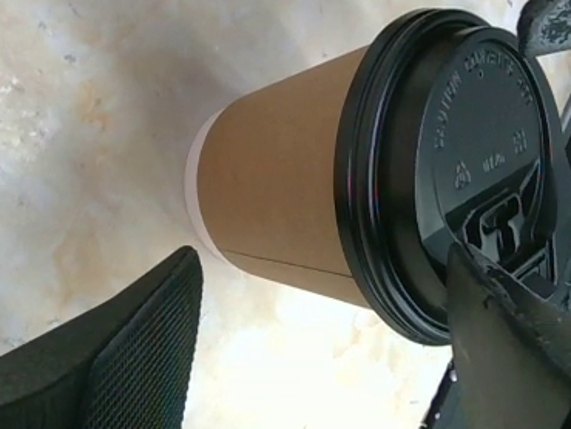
[request] I'm curious how wide the cup at pixel (x=372, y=165) is. A rough figure will do. Tell me briefly.
[reply] The cup at pixel (x=372, y=165) measures 0.10 m across.
[request] Give the 3D distance separating the cup at pixel (x=372, y=165) and the black lid at pixel (x=449, y=128). A rough figure will do. Answer in a sentence.
[reply] In the real scene, the cup at pixel (x=372, y=165) and the black lid at pixel (x=449, y=128) are separated by 0.02 m, point to point.
[request] If I'm looking through this camera, how far away is the cup at pixel (x=372, y=165)? A rough figure will do. Answer in a sentence.
[reply] The cup at pixel (x=372, y=165) lies at roughly 0.15 m from the camera.
